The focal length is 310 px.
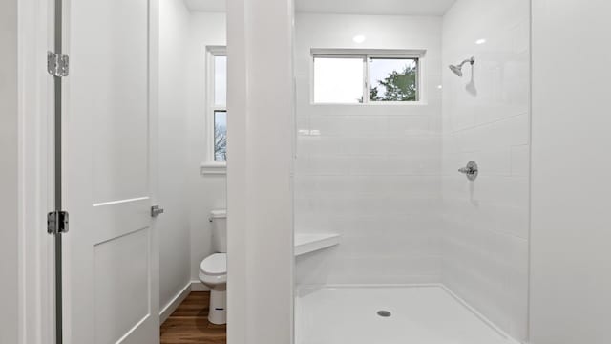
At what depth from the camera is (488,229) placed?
190 cm

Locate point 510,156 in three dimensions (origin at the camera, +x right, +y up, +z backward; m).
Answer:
(1.13, 0.09, -1.69)

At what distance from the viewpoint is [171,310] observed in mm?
2449

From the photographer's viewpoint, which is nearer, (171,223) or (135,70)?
(135,70)

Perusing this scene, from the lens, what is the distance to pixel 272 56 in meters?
0.90

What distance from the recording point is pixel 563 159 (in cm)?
130

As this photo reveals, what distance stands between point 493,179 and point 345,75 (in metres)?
1.39

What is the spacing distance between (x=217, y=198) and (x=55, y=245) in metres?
1.72

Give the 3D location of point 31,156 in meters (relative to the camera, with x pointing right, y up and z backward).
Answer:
(-0.97, 0.06, -1.09)

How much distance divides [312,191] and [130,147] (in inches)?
53.2

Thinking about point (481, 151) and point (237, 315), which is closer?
point (237, 315)

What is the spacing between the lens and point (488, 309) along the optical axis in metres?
1.89

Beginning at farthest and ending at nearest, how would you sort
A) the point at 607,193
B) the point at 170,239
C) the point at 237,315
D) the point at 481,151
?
the point at 170,239 → the point at 481,151 → the point at 607,193 → the point at 237,315

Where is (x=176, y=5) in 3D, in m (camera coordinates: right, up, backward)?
(-1.07, 1.38, -2.55)

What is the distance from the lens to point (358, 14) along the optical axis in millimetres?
2486

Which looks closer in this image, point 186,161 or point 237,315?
point 237,315

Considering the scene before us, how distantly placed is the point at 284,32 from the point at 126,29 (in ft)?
3.64

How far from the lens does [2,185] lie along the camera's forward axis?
1.08 m

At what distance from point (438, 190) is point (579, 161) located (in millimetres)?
1316

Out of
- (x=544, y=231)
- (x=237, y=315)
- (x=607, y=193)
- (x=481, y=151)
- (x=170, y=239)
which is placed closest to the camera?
(x=237, y=315)

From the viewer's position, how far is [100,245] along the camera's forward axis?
1.36 metres

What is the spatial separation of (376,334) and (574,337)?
923 mm

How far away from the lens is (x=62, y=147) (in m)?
1.19
